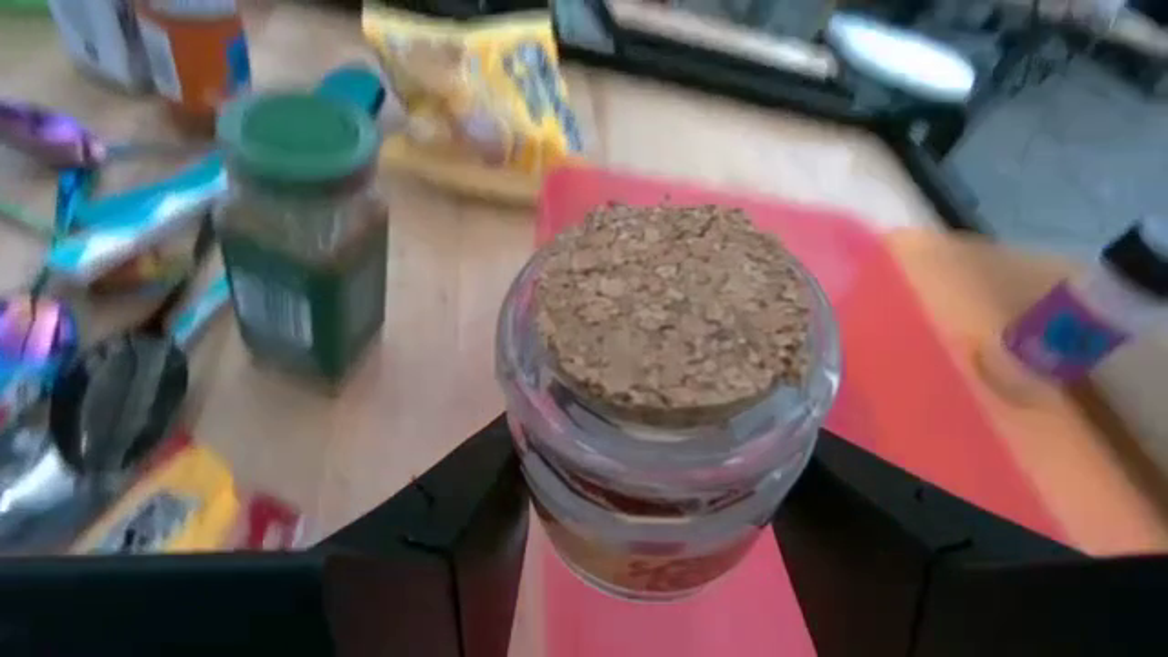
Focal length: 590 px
Looking at the green-lidded jar at column 298, row 230 and the cork-topped jar at column 667, row 395, the one that is larger in real life is the green-lidded jar.
Horizontal move in the image needed to bring the cork-topped jar at column 667, row 395 to the green-lidded jar at column 298, row 230: left.
Pushing the green-lidded jar at column 298, row 230 to the cork-topped jar at column 667, row 395 moves it, in depth from the camera, closer
Looking at the image, the green-lidded jar at column 298, row 230 is positioned relative to the cork-topped jar at column 667, row 395 in this vertical direction: up.
